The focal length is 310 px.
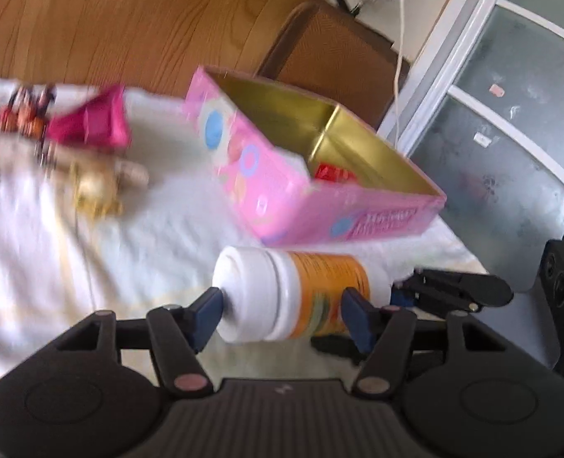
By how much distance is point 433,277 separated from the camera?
0.22 m

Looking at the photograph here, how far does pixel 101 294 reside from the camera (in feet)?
0.51

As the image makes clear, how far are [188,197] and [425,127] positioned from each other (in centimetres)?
60.1

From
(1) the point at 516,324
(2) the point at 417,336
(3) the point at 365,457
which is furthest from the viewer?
(1) the point at 516,324

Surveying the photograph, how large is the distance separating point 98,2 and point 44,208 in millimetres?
303

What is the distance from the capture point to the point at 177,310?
0.339ft

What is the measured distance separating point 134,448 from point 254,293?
0.09 m

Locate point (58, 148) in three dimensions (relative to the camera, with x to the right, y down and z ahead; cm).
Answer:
(-16.8, -6.0, 18.2)

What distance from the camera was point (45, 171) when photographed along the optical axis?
19.9cm

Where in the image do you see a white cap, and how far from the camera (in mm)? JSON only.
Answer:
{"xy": [250, 293], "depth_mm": 132}

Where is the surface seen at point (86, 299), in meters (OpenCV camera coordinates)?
(-0.112, 0.041, 0.148)

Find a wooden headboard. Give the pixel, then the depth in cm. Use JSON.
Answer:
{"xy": [123, 17], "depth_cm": 30.5}

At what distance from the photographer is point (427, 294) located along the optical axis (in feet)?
0.69

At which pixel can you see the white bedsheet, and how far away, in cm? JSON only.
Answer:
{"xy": [32, 245], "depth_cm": 15.0}

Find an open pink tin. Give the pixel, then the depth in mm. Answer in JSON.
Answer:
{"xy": [272, 191], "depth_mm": 250}

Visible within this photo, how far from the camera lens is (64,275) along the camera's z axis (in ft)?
0.49

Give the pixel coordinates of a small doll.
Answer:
(25, 112)

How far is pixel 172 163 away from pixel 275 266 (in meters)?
0.21

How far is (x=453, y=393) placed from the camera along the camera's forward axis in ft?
0.17

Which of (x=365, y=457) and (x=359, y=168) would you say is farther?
(x=359, y=168)

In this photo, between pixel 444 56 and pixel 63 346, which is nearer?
pixel 63 346

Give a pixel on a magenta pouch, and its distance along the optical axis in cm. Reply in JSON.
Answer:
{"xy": [90, 125], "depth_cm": 19.2}

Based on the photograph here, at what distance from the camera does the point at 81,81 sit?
342 millimetres
